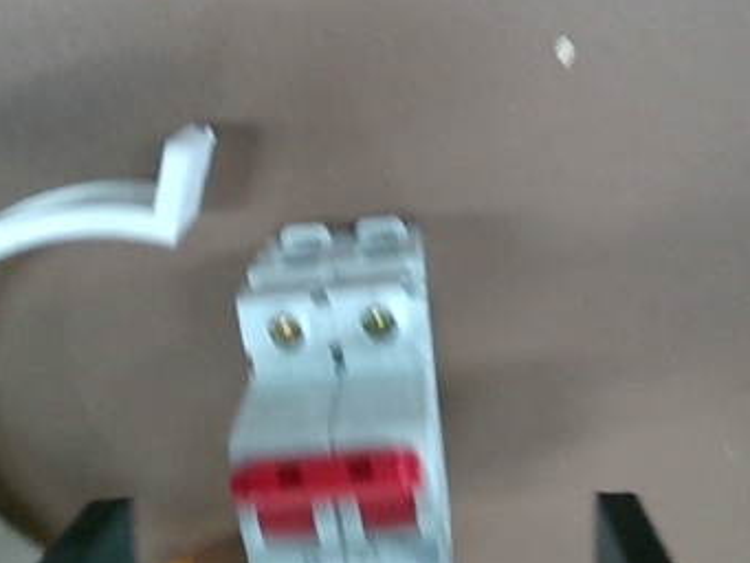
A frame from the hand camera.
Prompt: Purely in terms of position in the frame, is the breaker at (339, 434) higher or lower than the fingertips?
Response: higher

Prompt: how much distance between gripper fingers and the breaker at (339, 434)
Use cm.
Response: 2.7cm

